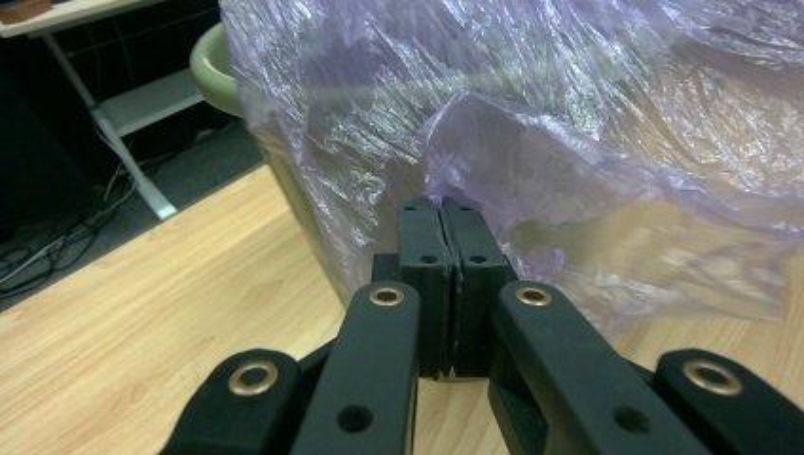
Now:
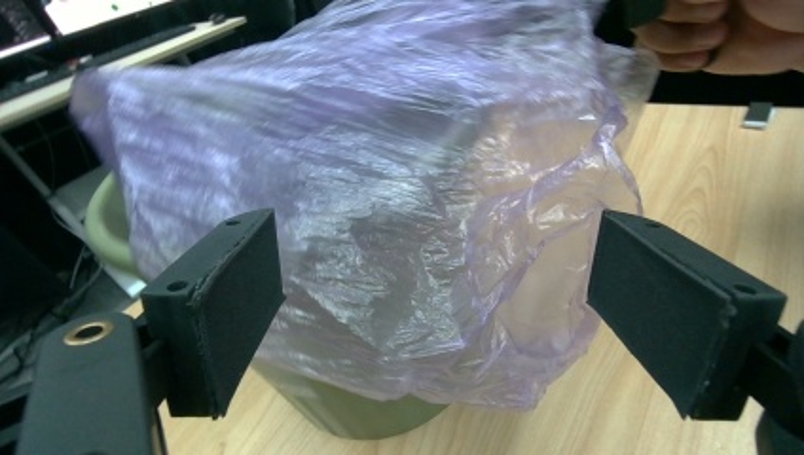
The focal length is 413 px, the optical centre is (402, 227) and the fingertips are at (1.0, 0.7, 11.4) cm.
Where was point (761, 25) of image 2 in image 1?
out of view
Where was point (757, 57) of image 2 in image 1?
out of view
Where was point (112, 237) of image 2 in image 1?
[218, 71]
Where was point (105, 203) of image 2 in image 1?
[212, 45]
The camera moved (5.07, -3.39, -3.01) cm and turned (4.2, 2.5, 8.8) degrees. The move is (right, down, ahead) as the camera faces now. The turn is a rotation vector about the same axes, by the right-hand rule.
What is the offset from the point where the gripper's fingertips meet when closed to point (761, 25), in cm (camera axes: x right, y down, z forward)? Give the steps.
Match in image 1: out of view, so can't triangulate
Depth by eye ≈ 20.4 cm
Right of the camera ≈ 17.9 cm
Down from the camera ≈ -10.1 cm
Offset = (right, down, depth) - fingertips = (17.9, -10.1, 20.4) - (1.0, 0.7, 11.4) = (16.9, -10.8, 9.0) cm
Between the fingers? no
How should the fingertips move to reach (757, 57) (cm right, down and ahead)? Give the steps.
Match in image 1: out of view, so can't triangulate
Depth by eye ≈ 21.5 cm
Right of the camera ≈ 18.7 cm
Down from the camera ≈ -8.9 cm
Offset = (right, down, depth) - fingertips = (18.7, -8.9, 21.5) - (1.0, 0.7, 11.4) = (17.7, -9.6, 10.1) cm
Between the fingers? no
